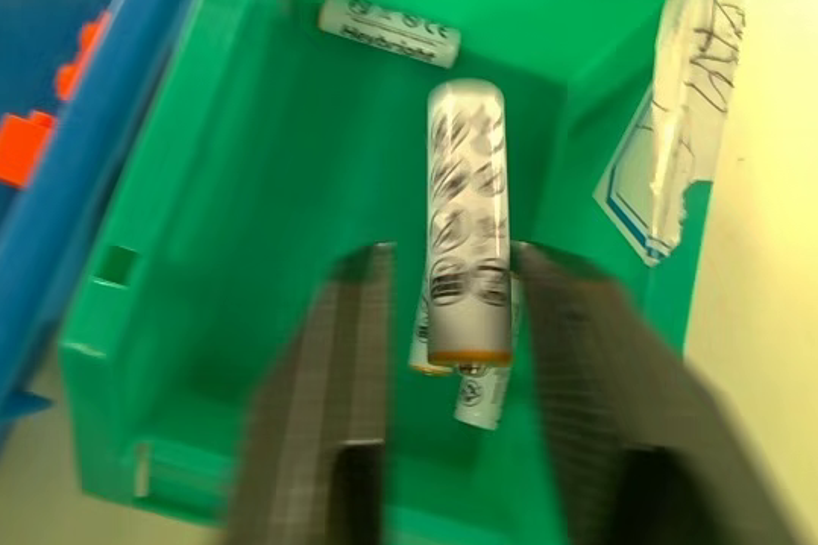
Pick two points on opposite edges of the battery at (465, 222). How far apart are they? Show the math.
Real span ≈ 1.4 cm
Opposite edges: (427, 223), (506, 222)
Apparent span = √((506 - 427)² + (223 - 222)²) = 79 px
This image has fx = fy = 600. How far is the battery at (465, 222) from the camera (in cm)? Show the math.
Distance = focal length · real span / apparent span = 600 · 1.4 / 79 = 10.6 cm
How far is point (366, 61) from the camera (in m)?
0.218
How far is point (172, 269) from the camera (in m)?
0.131
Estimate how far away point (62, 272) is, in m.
0.134
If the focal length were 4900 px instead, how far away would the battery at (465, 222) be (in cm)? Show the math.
Distance = focal length · real span / apparent span = 4900 · 1.4 / 79 = 86.8 cm
